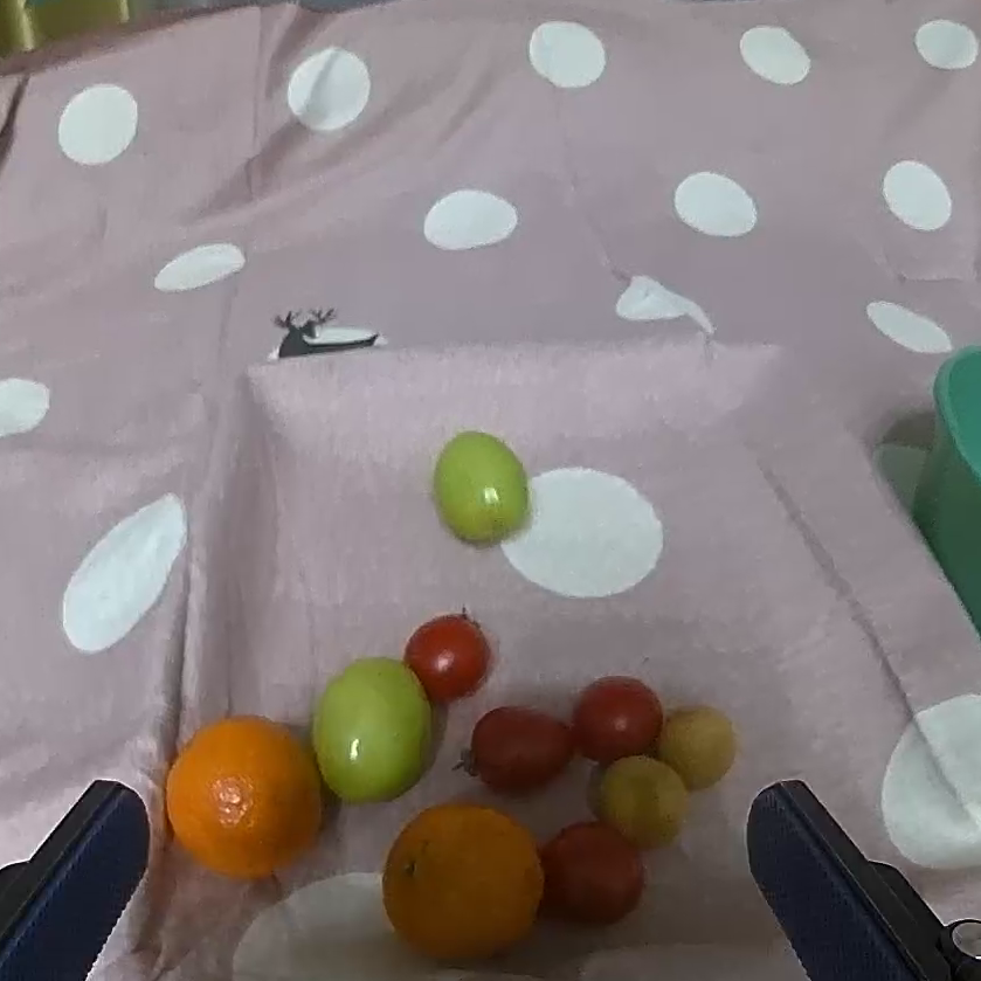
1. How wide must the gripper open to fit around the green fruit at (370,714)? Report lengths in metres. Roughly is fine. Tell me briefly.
For the green fruit at (370,714), the width is 0.03 m.
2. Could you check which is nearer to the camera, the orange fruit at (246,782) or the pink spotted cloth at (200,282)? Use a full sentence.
Of the orange fruit at (246,782) and the pink spotted cloth at (200,282), the shallower in depth is the orange fruit.
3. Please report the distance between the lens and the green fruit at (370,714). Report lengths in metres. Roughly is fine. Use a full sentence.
From the viewpoint of this photo, the green fruit at (370,714) is 0.21 m away.
